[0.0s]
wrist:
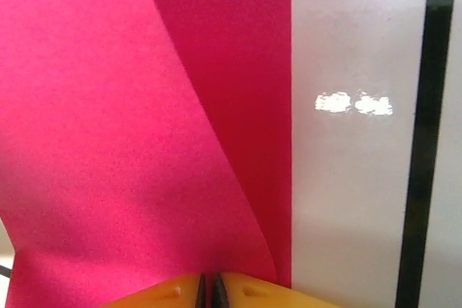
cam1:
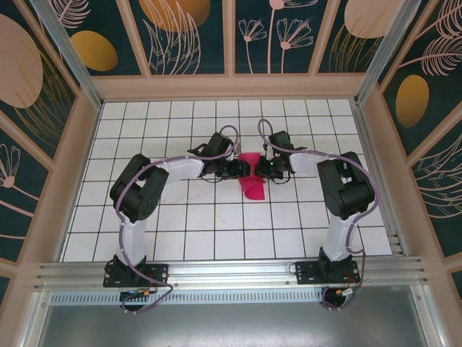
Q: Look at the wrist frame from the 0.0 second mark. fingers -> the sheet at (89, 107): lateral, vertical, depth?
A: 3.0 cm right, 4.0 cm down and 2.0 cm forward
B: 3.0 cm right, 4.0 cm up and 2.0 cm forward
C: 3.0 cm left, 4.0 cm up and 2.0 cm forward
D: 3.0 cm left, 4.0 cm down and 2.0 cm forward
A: C
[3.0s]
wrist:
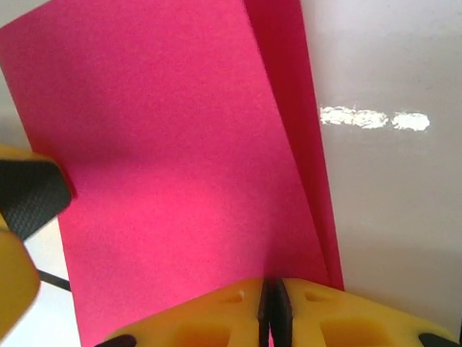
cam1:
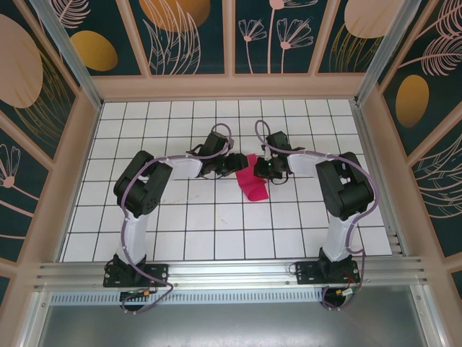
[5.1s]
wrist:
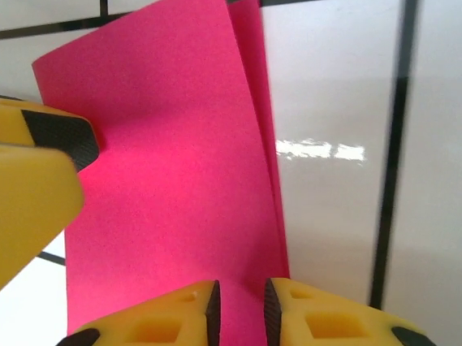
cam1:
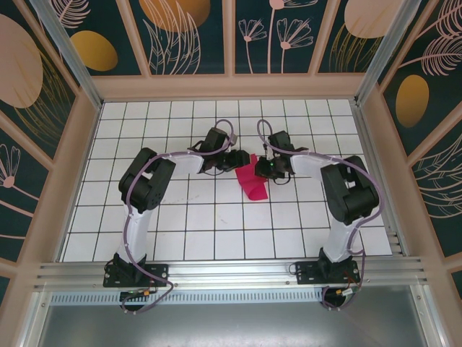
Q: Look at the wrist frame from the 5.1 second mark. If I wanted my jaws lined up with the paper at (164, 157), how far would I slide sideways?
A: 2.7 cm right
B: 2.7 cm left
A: B
